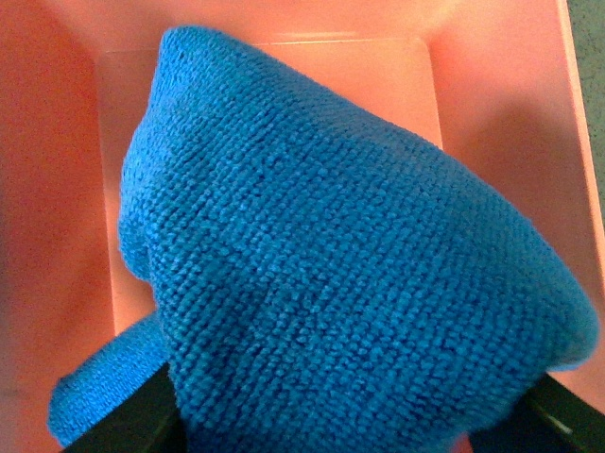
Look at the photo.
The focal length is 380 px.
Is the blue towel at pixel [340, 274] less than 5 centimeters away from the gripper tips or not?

Yes

